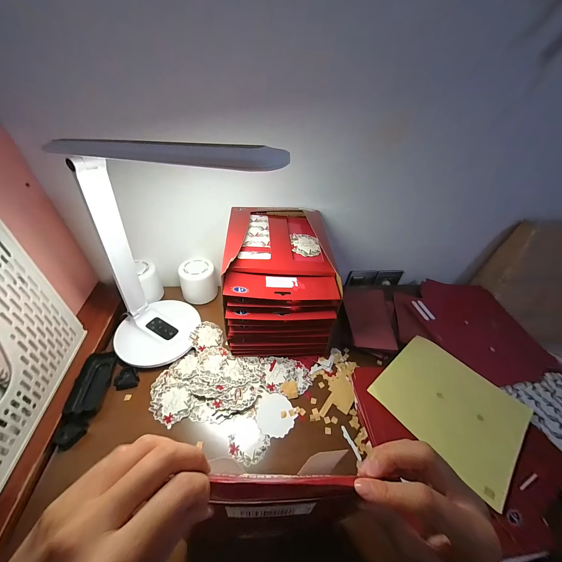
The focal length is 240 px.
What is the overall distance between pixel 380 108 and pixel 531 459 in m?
0.834

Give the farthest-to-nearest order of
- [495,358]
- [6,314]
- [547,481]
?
[495,358], [547,481], [6,314]

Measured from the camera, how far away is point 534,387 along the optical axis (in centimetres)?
50.5

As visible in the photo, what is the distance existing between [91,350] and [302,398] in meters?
0.427

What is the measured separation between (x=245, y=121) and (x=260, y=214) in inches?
19.88

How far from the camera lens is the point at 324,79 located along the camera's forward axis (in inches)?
28.27

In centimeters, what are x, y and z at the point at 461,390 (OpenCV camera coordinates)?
(35.7, 21.7, 46.7)

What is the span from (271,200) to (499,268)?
2.575 feet

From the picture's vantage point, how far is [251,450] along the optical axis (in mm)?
382

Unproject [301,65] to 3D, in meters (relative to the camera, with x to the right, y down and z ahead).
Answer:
(0.063, -0.654, 0.718)

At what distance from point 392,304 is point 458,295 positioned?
0.248 meters

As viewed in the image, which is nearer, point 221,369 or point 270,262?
point 270,262

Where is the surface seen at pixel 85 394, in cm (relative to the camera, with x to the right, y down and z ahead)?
(-34.8, 20.1, 42.0)

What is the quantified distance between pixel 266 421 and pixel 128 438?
0.223 metres

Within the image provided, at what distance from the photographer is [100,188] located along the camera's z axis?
32.4 cm

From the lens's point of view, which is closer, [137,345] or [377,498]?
[377,498]

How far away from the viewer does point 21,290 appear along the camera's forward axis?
35.0 cm

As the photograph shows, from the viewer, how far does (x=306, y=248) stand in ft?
1.475

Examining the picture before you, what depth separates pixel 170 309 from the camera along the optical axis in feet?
1.776

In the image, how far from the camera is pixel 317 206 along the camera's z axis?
90.4cm

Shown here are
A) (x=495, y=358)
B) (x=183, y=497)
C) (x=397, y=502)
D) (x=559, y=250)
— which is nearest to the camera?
(x=183, y=497)

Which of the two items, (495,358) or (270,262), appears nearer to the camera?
(270,262)

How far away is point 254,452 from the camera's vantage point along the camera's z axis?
0.381 meters
